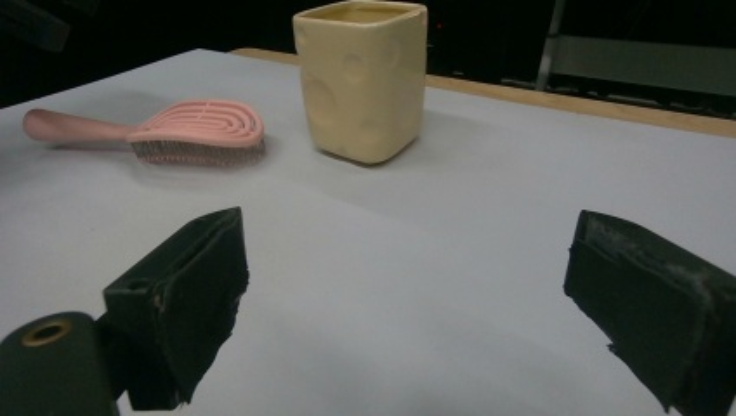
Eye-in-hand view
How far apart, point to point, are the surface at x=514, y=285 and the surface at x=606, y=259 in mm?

141mm

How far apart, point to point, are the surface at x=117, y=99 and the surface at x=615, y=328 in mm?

558mm

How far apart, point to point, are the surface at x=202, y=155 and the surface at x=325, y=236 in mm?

151mm

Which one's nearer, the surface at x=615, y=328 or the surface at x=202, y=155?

The surface at x=615, y=328

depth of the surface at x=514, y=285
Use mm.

209mm

